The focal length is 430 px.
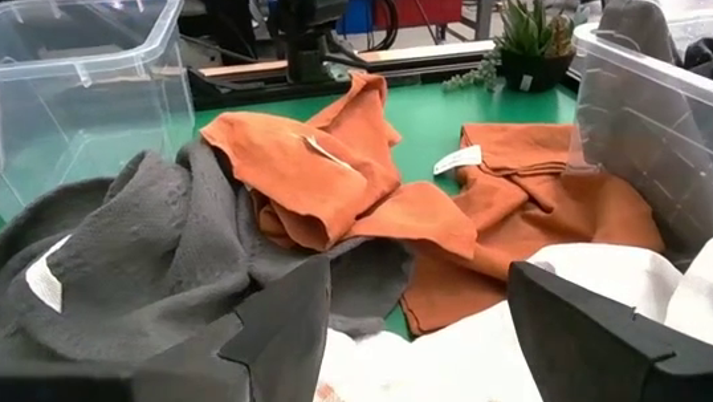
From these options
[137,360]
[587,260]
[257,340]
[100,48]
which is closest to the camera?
[257,340]

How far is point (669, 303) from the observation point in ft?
0.743

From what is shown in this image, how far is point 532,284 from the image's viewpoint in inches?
3.43

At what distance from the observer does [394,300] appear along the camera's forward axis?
302mm

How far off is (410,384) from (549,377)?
0.454 ft

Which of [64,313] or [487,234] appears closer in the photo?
[64,313]

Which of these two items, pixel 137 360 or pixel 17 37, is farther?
pixel 17 37

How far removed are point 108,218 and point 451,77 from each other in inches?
20.94

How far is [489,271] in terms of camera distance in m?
0.302

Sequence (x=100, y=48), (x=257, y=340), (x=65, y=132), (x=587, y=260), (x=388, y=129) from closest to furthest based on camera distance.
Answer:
(x=257, y=340)
(x=587, y=260)
(x=65, y=132)
(x=388, y=129)
(x=100, y=48)

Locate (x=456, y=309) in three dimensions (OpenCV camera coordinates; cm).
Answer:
(7.0, 7.5, 29.3)

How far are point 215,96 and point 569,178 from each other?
454 mm

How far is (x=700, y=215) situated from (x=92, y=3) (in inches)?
23.72

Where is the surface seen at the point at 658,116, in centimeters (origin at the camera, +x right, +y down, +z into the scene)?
(18.9, -5.3, 25.5)

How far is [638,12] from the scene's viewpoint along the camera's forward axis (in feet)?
0.881

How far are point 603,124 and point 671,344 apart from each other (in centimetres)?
29.3

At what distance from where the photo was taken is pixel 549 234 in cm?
34.7

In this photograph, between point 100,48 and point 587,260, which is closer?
point 587,260

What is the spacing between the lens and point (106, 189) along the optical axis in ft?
1.206

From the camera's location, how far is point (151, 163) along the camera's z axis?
0.271m

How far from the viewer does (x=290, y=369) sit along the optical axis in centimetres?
7.7

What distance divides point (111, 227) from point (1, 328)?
0.131 meters

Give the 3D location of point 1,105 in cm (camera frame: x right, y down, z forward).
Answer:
(-25.2, -6.8, 31.8)
